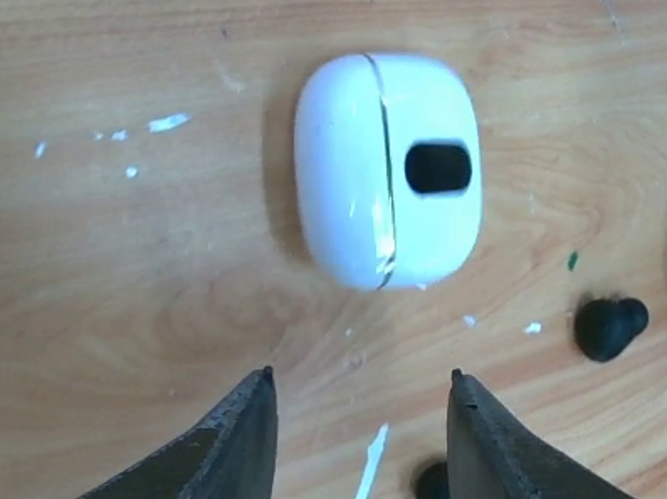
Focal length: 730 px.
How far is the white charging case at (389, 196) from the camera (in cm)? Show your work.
True size ≈ 5.3 cm
Endpoints: (379, 54), (397, 288)
Size in the image = √((397 - 379)² + (288 - 54)²) = 235 px
Distance = focal length × true size / size in the image = 730 × 5.3 / 235 = 16.5 cm
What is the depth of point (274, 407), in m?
0.138
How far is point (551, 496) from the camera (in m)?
0.088
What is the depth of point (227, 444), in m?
0.104
